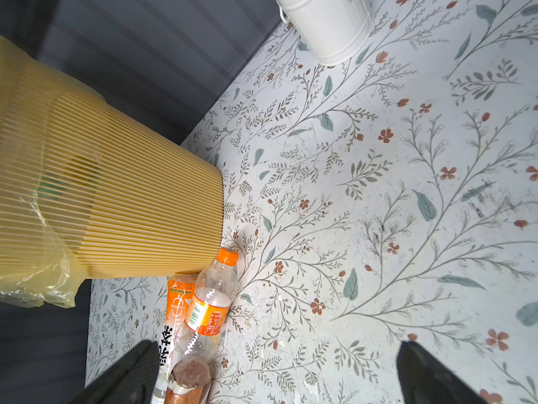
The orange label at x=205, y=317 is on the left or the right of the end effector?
Left
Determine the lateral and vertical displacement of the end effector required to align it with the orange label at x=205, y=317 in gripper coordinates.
Left: 3.9 inches, then down: 7.3 inches
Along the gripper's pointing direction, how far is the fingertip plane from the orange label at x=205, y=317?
About 7.3 inches
